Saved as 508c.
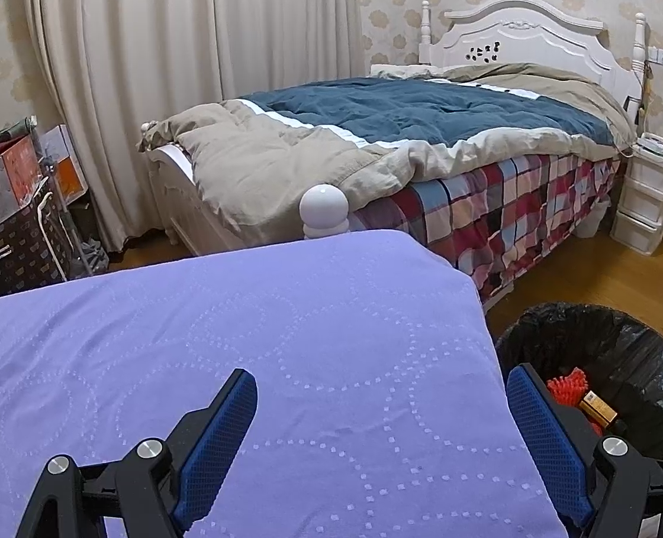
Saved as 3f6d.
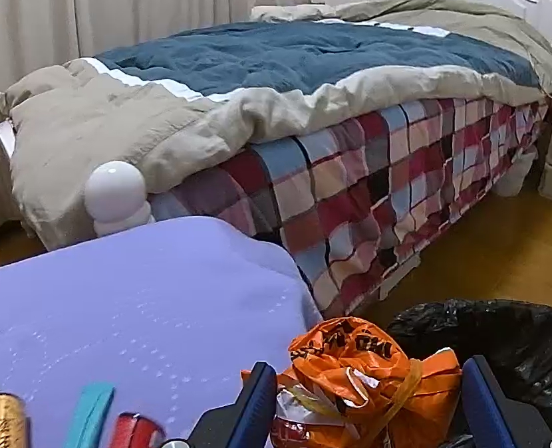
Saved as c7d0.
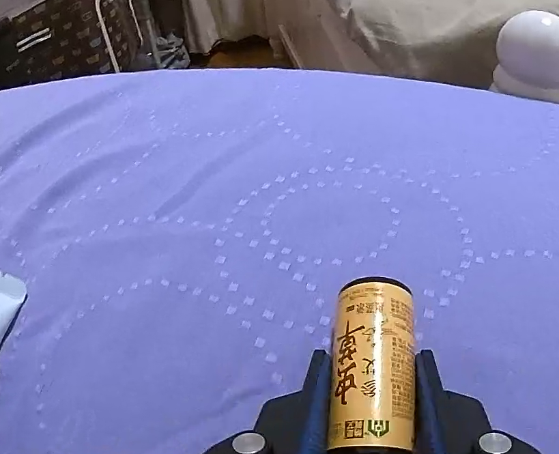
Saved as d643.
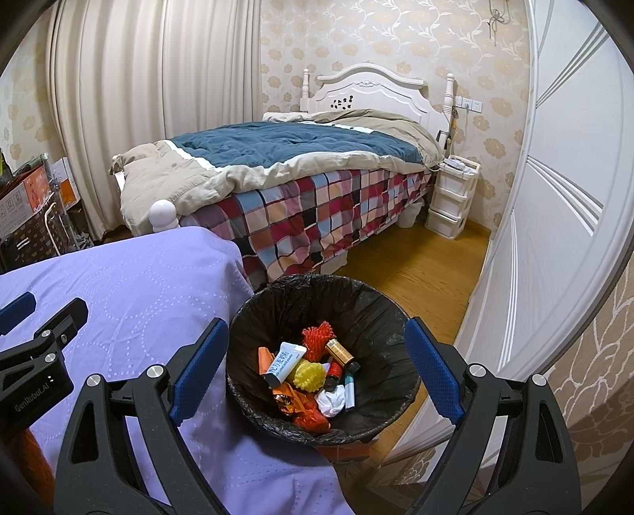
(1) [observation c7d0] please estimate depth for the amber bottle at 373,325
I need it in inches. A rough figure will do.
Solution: Somewhere near 4 in.
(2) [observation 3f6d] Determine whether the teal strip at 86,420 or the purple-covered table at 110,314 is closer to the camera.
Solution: I'd say the teal strip.
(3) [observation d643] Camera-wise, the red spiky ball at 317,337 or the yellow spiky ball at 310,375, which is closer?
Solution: Going with the yellow spiky ball.
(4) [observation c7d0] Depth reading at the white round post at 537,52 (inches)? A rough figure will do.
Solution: It's roughly 8 in from the lens.
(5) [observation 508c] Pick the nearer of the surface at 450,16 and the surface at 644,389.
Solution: Pretty sure it's the surface at 644,389.
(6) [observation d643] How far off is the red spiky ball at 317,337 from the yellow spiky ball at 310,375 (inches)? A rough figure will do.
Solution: 3 in or so.
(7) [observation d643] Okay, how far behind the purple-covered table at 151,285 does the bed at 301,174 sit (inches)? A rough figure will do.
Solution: Estimated 17 in.
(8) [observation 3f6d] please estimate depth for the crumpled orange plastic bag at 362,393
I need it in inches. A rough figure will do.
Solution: About 4 in from the camera.
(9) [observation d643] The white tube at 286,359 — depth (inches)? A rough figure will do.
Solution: Maybe 13 in.
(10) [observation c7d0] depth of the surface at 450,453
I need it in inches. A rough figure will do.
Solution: Around 3 in.
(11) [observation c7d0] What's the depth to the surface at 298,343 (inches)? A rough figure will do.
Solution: Looks like 5 in.
